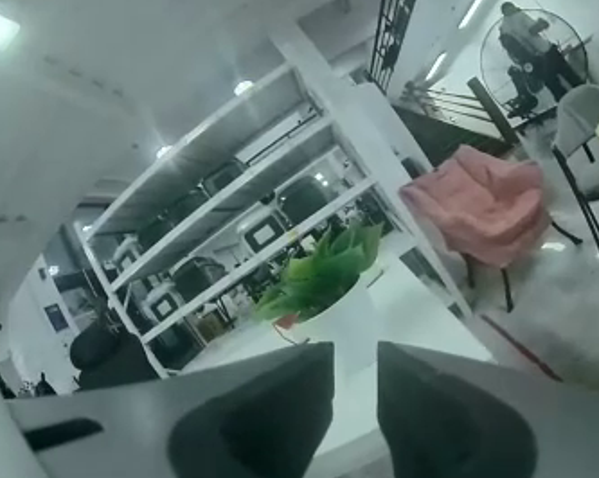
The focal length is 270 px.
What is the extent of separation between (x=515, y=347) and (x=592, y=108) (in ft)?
4.110

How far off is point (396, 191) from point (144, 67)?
2279mm

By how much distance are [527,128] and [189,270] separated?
507.4cm

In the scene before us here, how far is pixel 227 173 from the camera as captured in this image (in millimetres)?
1665

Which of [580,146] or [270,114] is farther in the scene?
[270,114]

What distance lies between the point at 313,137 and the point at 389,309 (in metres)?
1.293

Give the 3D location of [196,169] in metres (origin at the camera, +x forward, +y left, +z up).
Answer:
(2.008, 0.787, 0.510)

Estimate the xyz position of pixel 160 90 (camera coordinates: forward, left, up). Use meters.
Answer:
(2.240, 1.332, 1.327)

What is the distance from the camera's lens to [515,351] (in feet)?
3.013

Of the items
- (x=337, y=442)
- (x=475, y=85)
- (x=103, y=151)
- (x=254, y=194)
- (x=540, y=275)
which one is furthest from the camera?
(x=475, y=85)

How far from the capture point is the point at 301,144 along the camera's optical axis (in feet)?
4.927

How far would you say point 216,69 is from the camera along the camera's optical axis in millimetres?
2128

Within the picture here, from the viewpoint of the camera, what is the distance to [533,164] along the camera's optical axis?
1049 mm

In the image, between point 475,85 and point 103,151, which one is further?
point 475,85

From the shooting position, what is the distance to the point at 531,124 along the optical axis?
317.4 cm

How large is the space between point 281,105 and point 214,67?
33.92 inches

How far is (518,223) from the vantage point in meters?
1.074

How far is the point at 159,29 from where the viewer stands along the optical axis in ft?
5.485

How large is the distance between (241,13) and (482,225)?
2.457 m

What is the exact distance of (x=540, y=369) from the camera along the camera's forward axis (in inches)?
29.27

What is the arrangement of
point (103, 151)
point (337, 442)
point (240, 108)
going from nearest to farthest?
point (337, 442) < point (240, 108) < point (103, 151)

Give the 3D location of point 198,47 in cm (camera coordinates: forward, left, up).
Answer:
(204.2, 95.1, 163.9)

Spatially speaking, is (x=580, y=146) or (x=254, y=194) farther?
(x=254, y=194)
